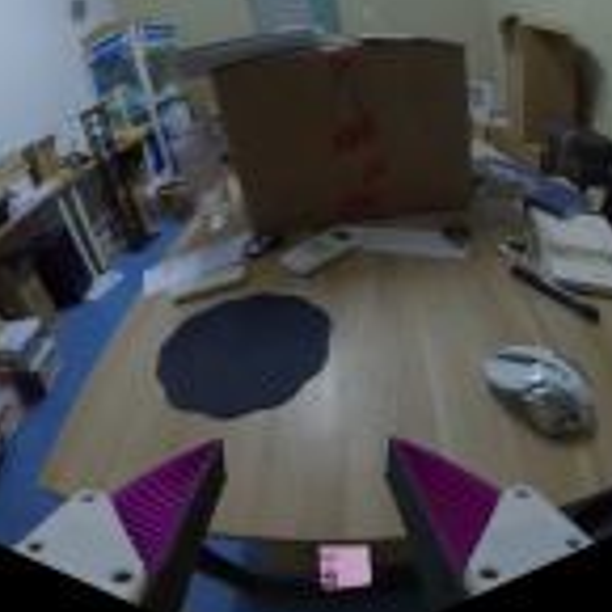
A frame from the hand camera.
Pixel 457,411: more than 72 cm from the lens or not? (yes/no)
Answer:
No
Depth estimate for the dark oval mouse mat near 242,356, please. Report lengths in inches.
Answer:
~16.7 in
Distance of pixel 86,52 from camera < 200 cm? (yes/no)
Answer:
No
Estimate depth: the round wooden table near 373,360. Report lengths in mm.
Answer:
~387 mm
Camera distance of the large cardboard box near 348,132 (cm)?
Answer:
~54.0 cm
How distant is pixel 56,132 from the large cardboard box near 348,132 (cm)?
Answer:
~294.1 cm
